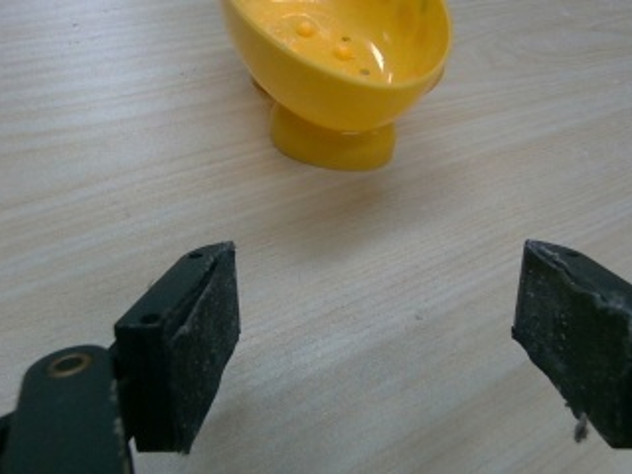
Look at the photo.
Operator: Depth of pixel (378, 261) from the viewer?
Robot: Approximately 14.8 centimetres.
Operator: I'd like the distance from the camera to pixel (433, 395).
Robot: Approximately 12.3 centimetres.
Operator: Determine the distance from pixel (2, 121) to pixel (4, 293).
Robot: Approximately 7.4 centimetres.
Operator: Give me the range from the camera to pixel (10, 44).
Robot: Approximately 19.1 centimetres.
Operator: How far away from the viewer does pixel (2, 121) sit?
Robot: Approximately 16.4 centimetres.
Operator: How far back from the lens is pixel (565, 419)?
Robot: Approximately 12.2 centimetres.
